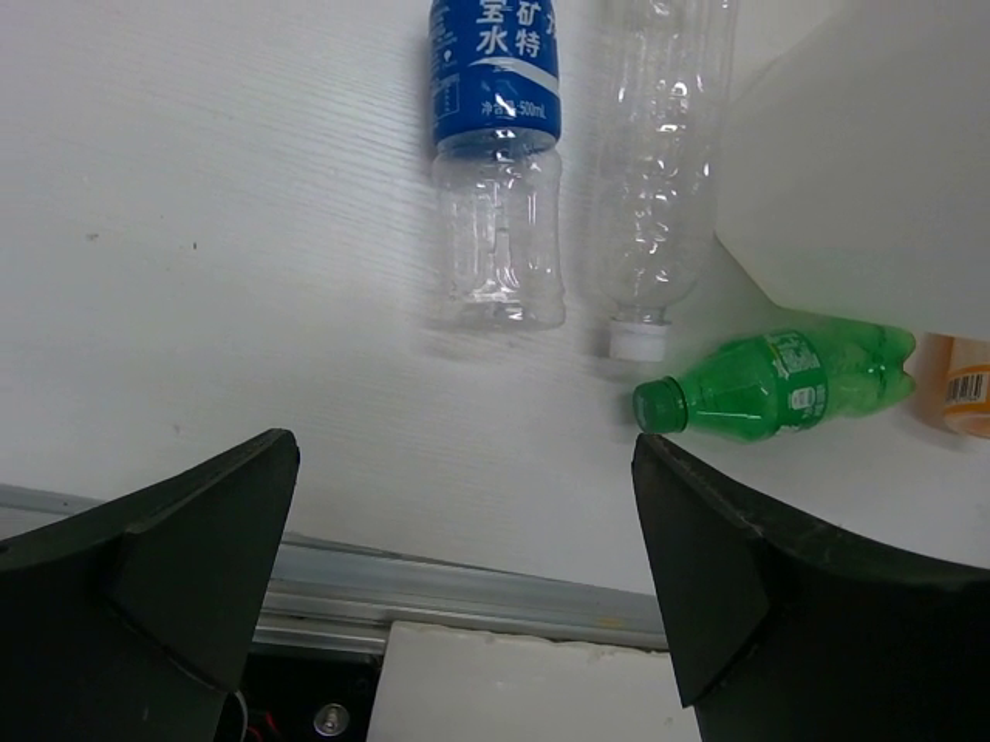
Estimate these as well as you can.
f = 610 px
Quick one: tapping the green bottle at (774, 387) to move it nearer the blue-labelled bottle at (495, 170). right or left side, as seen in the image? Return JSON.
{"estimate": "right"}
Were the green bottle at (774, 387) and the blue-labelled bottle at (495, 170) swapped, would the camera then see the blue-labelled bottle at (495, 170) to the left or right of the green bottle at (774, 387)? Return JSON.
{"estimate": "right"}
